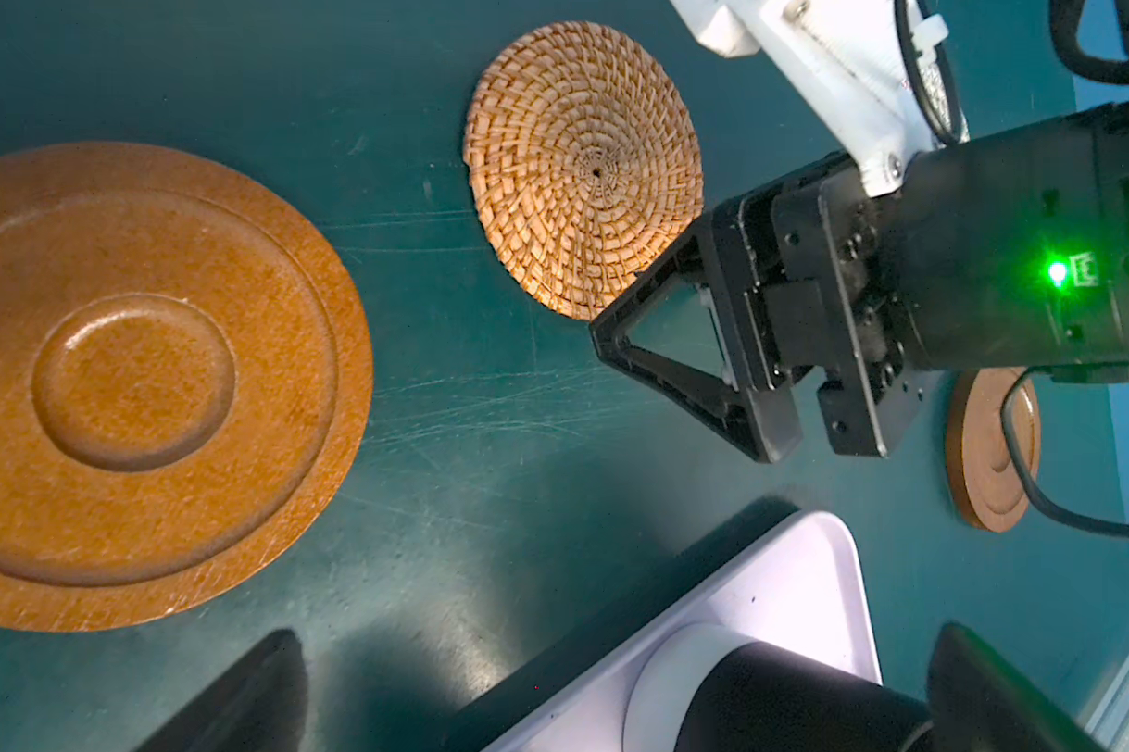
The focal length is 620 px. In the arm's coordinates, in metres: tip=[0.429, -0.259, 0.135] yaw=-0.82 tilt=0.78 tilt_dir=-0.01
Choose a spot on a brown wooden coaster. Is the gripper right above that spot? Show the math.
Brown wooden coaster: pixel (80, 385)
Going straight down, the gripper lands at: (386, 498)
Gap right in the image ≈ -0.073 m
Gap up in the image ≈ 0.036 m
Image right, in the arm's axes = (cos(yaw), sin(yaw)) = (cos(-0.82), sin(-0.82)) = (0.682, -0.731)
Image up, in the arm's axes = (-sin(yaw), cos(yaw)) = (0.731, 0.682)
Move = gap right × image right + gap up × image up = -0.073 × (0.682, -0.731) + 0.036 × (0.731, 0.682) = (-0.023, 0.078) m
New position = tip + move = (0.429, -0.259) + (-0.023, 0.078) = (0.406, -0.181) m
Length of the move = √((-0.023)² + 0.078²) = 0.081 m
Lined up (within 0.02 m)? 0.081 ≥ 0.02, so no
